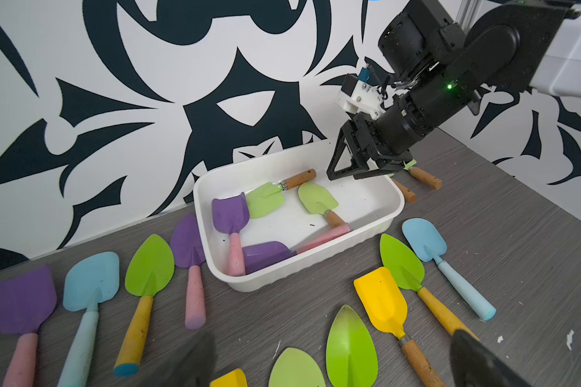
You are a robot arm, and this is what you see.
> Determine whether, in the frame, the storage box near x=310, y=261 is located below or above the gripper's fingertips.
Above
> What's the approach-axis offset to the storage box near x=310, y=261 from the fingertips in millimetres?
251 mm
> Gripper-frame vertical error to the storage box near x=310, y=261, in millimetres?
160 mm down
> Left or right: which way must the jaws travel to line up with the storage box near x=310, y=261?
Left
